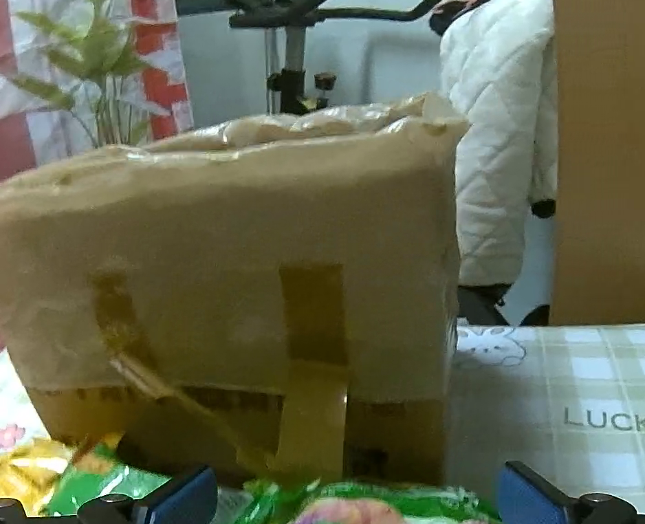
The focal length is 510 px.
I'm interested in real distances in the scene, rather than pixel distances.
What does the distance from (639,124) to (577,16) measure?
15.4cm

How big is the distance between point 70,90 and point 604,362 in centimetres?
116.7

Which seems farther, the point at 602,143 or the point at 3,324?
the point at 602,143

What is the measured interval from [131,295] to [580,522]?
0.838 feet

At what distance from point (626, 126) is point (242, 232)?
52.3cm

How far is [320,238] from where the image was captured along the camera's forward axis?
238 mm

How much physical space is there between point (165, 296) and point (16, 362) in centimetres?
16.3

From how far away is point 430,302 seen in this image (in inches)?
9.54

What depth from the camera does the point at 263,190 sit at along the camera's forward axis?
233 millimetres

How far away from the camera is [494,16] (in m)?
0.788

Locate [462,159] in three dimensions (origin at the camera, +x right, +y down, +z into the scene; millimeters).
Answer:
(235, -180, 850)

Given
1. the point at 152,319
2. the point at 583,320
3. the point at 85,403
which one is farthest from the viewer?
the point at 583,320

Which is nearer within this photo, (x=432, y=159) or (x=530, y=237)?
(x=432, y=159)

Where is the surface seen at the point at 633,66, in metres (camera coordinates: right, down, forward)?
(0.358, -0.251, 0.501)

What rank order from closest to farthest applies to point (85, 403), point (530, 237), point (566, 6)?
point (85, 403) < point (566, 6) < point (530, 237)

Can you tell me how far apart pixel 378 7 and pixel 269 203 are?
56.54 inches

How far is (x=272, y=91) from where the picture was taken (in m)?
1.474

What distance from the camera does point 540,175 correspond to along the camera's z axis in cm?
83.0

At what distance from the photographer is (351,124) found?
1.364 feet

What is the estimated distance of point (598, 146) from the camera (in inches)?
22.50

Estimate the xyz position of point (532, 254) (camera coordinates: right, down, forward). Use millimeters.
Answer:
(425, -25, 989)

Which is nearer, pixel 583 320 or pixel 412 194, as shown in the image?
pixel 412 194

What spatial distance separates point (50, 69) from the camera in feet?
3.276
